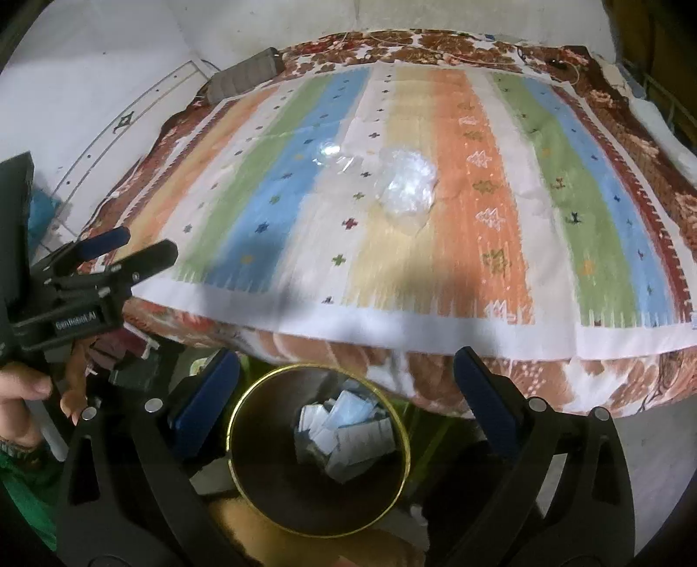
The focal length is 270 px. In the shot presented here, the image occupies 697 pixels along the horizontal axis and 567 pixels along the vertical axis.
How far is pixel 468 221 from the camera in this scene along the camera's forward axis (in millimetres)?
320

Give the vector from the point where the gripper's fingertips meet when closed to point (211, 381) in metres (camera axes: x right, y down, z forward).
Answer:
(-0.050, 0.002, -0.046)

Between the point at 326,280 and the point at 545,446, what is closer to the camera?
the point at 545,446

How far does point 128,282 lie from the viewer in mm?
111

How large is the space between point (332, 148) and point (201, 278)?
0.33 meters

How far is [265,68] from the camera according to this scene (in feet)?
2.85

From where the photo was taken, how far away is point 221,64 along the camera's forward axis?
1042 mm

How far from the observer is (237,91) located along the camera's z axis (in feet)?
2.94

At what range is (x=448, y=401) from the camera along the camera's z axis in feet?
0.94

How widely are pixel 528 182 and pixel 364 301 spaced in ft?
1.05

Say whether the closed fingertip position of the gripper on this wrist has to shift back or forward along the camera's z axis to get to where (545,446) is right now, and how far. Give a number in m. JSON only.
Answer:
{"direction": "back", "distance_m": 0.084}

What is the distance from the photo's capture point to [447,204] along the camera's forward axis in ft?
1.12

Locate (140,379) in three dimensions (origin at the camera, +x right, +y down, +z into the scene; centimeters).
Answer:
(-77.9, 39.3, 74.2)

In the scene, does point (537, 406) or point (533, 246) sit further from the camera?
point (533, 246)

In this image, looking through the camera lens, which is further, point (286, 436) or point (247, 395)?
point (286, 436)

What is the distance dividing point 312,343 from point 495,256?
0.24m

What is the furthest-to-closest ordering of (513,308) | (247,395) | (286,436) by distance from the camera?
(286,436), (247,395), (513,308)

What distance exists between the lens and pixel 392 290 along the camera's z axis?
11.58 inches

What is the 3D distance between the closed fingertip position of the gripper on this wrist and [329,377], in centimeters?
28.8

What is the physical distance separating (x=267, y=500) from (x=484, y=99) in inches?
35.17

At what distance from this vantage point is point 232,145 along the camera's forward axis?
0.60m

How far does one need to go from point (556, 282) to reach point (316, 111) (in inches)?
24.57

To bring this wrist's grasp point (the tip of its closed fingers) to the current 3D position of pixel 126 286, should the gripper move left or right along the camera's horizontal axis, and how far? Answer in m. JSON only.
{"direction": "left", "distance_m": 0.117}

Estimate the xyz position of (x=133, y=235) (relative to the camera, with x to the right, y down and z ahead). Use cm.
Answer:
(-53.1, -10.2, 51.0)

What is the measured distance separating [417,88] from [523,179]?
0.40m

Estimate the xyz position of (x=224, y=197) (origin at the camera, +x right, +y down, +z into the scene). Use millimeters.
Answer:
(-238, -155, 474)

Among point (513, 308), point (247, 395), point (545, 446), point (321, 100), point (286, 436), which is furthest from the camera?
point (321, 100)
